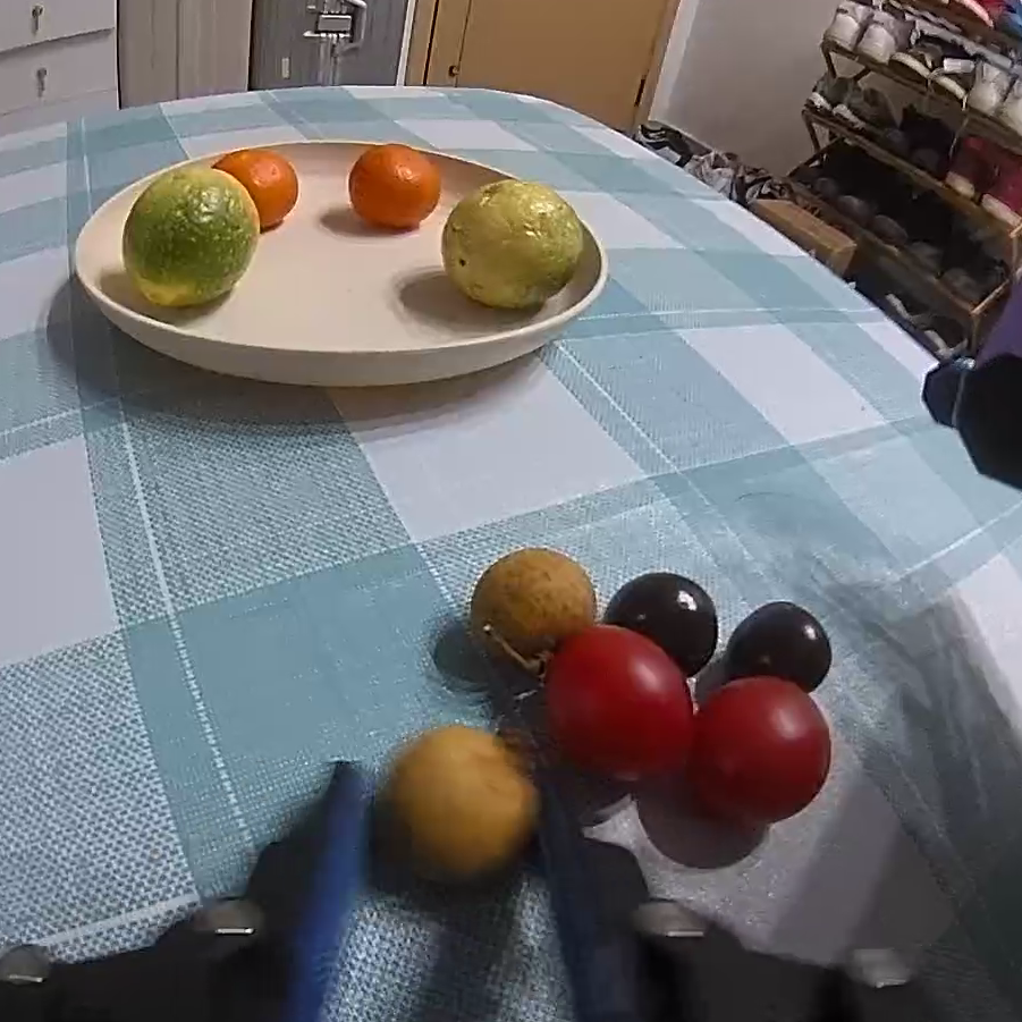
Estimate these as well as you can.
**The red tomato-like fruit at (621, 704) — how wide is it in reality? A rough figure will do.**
0.03 m

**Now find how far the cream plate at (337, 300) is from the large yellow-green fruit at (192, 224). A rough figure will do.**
0.07 m

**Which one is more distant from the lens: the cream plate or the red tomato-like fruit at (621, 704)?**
the cream plate

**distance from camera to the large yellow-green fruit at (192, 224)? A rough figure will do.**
0.20 m

